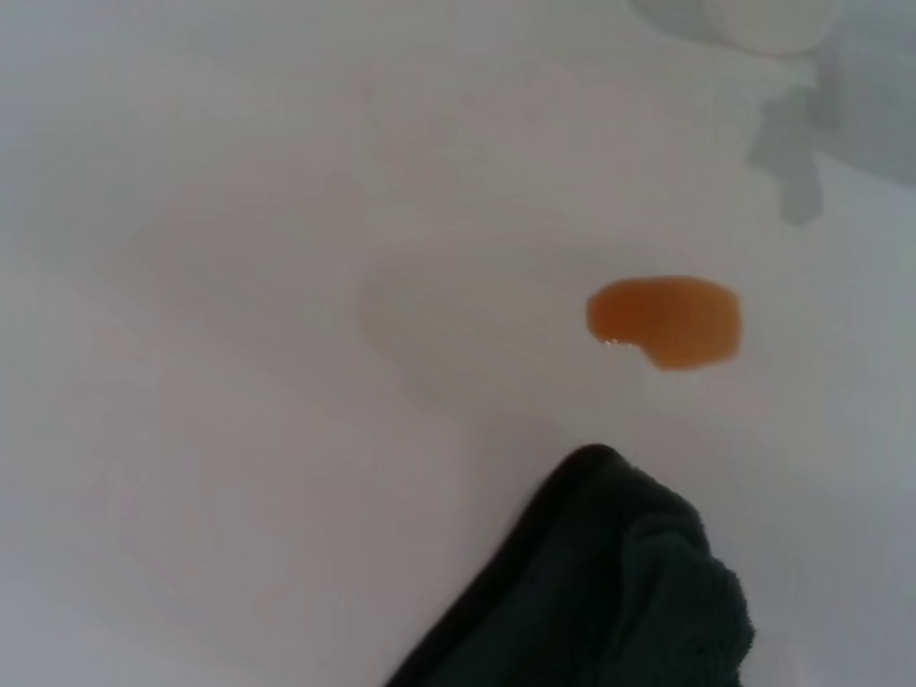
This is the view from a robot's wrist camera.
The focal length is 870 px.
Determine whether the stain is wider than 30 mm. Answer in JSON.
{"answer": true}
